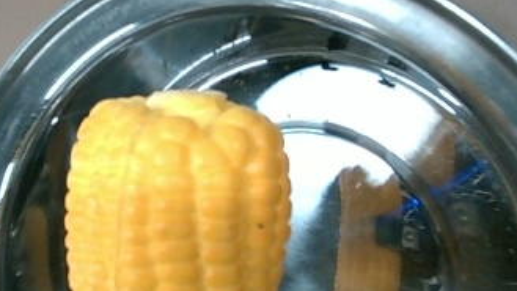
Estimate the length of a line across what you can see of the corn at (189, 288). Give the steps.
Physical size ≈ 4.2 cm
Edges: (71, 288), (277, 288)
Apparent size = 277 - 71 = 206 px
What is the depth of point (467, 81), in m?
0.150
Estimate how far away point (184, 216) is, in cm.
11.3
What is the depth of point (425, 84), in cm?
17.4
